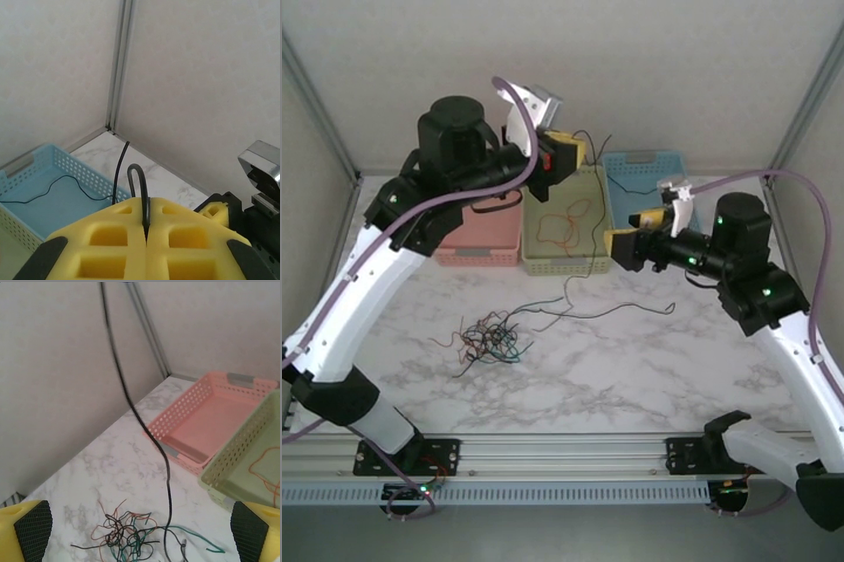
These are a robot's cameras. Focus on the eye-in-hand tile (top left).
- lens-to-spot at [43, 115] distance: 66 cm
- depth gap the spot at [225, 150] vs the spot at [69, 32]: 15 cm
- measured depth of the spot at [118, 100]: 89 cm
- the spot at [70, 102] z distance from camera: 72 cm
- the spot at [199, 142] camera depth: 78 cm
